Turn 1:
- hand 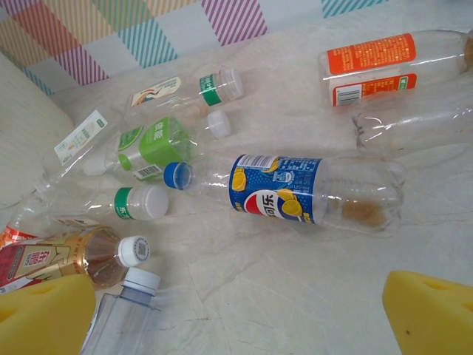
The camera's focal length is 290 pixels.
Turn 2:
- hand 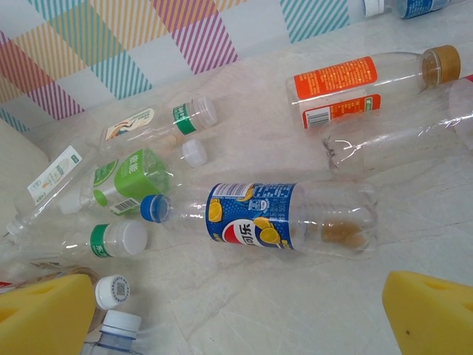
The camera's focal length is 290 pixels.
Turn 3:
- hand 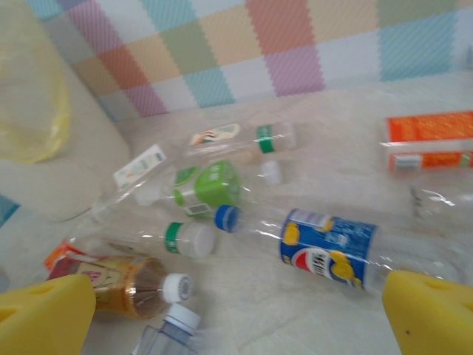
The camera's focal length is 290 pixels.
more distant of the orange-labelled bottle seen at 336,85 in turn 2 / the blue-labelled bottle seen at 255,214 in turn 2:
the orange-labelled bottle
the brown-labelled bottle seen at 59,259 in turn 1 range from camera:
0.288 m
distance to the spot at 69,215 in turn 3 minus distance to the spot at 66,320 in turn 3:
0.448 m
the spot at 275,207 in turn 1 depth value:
0.248 m
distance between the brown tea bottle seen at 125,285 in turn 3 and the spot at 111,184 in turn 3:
0.208 m
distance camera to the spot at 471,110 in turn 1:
0.233 m
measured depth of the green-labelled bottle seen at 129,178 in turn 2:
0.336 m
